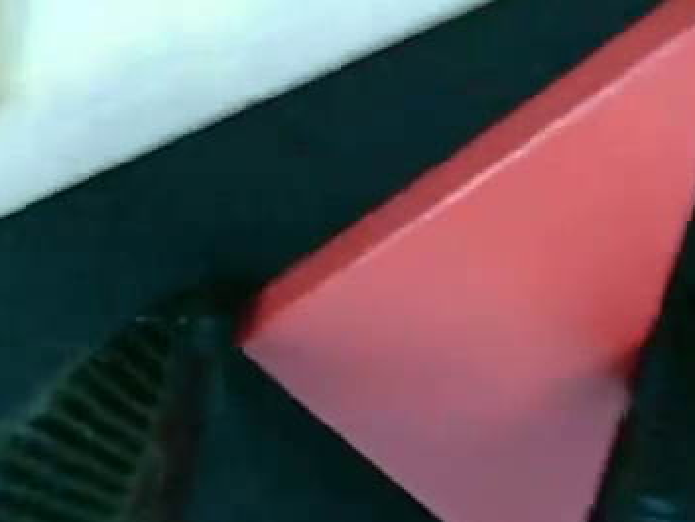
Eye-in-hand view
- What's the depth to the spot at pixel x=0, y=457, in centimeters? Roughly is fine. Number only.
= 9
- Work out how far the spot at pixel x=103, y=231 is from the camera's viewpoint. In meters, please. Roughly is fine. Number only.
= 0.11
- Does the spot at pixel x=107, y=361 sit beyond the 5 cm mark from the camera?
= yep
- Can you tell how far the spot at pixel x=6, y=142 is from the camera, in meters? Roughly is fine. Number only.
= 0.10
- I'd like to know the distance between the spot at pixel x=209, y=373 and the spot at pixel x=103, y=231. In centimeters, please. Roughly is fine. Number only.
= 2
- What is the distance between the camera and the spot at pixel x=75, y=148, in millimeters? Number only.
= 100
